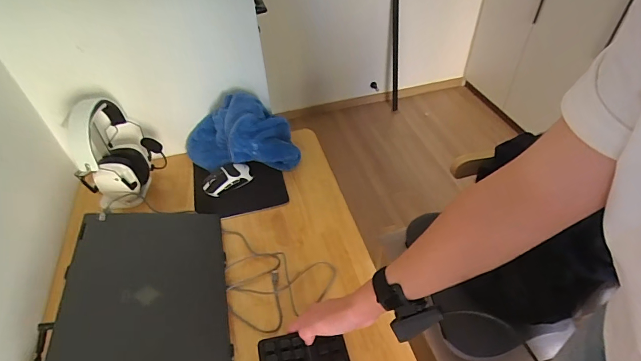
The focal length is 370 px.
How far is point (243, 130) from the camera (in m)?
0.825
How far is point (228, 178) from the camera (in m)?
0.850
